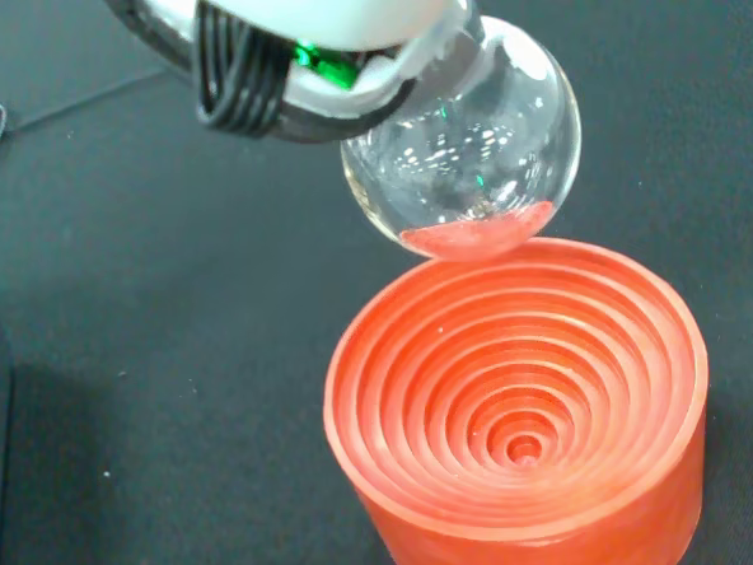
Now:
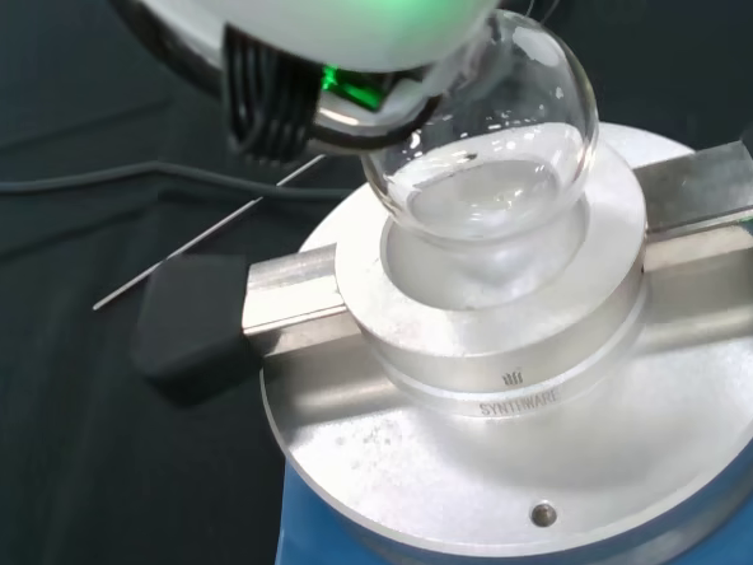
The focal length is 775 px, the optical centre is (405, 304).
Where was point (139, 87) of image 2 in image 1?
out of view
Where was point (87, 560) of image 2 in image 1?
out of view
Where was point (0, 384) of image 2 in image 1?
out of view
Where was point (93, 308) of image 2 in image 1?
out of view
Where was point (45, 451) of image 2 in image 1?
out of view
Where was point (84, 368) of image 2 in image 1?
out of view
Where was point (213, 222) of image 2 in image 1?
out of view
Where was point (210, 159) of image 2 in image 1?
out of view
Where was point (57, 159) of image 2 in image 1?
out of view
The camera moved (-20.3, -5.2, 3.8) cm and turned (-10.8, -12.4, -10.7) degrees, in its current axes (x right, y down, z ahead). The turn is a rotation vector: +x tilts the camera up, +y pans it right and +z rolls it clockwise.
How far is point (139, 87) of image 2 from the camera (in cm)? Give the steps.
In image 1: out of view, so can't triangulate
Depth ≈ 52.1 cm
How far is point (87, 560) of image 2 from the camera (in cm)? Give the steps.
In image 1: out of view, so can't triangulate
Depth ≈ 31.1 cm
